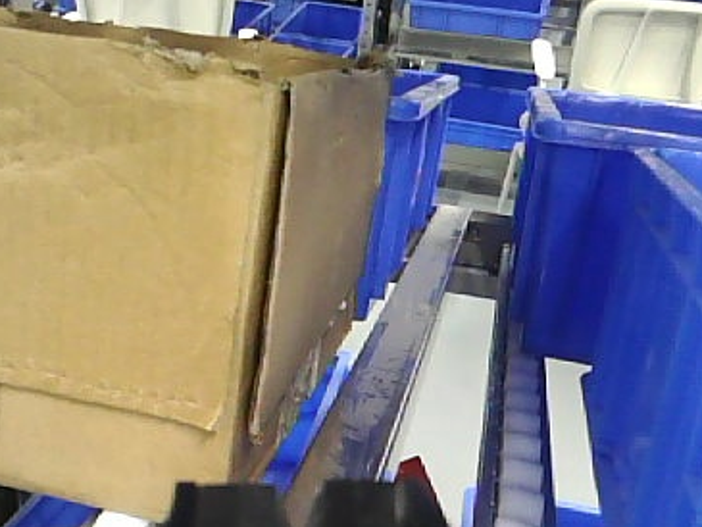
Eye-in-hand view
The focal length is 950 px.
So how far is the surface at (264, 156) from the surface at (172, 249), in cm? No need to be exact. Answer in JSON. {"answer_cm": 5}
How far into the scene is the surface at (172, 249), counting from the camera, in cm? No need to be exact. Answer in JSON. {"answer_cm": 37}
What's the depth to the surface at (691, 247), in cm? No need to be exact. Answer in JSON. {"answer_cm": 39}
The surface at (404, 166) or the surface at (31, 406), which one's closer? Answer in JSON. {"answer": "surface at (31, 406)"}
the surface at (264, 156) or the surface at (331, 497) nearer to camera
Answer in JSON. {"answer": "surface at (331, 497)"}
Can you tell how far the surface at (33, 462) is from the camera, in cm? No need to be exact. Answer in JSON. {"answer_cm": 40}
